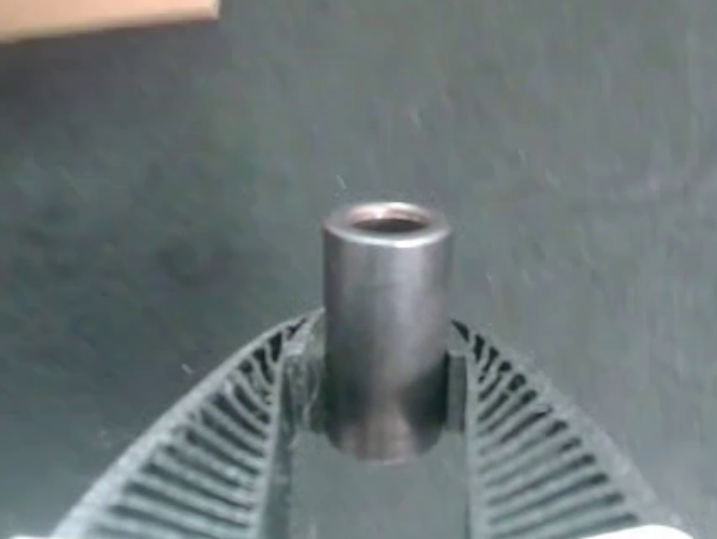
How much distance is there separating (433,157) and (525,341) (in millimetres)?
57

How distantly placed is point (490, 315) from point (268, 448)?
0.12 metres

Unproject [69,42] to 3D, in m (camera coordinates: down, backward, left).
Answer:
(-0.066, -0.224, 0.084)

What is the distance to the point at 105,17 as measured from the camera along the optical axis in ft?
0.72

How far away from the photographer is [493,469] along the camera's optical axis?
96 millimetres

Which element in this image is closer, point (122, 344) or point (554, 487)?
point (554, 487)

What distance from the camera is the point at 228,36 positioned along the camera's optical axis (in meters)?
0.22

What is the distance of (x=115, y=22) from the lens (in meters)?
0.22

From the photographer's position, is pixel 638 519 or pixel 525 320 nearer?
pixel 638 519

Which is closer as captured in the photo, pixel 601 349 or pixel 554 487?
pixel 554 487

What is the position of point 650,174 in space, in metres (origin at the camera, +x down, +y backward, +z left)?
(-0.027, -0.214, -0.084)

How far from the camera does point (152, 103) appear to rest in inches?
8.66

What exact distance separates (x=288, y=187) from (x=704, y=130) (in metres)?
0.12

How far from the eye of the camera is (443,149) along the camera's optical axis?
216 mm

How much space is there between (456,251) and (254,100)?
0.239ft

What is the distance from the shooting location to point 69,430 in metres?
0.20

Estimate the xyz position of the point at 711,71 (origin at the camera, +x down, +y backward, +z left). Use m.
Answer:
(-0.059, -0.221, -0.106)

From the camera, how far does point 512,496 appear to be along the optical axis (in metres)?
0.09

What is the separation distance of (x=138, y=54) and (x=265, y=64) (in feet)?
0.12

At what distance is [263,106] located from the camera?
0.22m

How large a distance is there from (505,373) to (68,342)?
0.435ft
